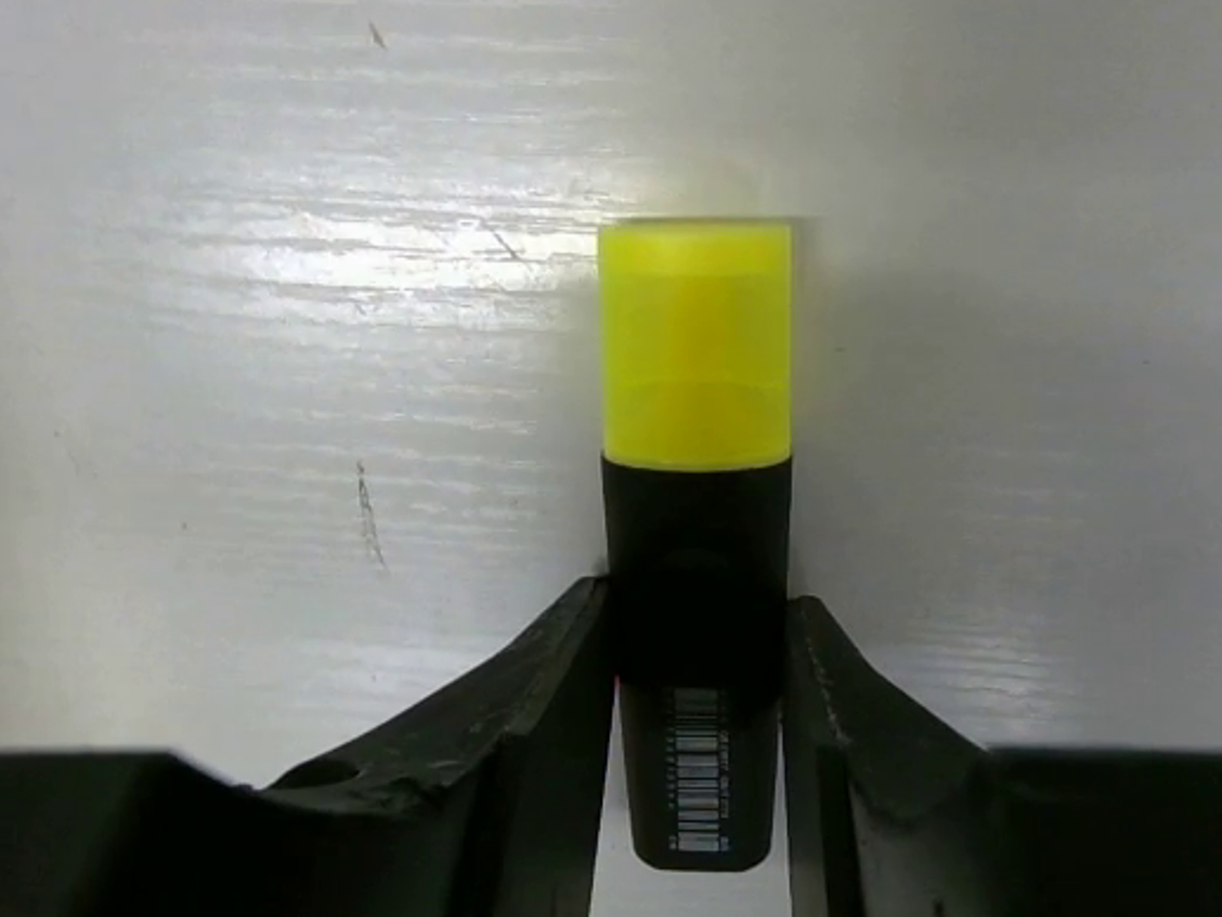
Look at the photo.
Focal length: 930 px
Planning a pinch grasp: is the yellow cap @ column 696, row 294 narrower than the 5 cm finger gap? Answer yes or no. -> Yes.
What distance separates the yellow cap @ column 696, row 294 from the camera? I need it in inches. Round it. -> 5
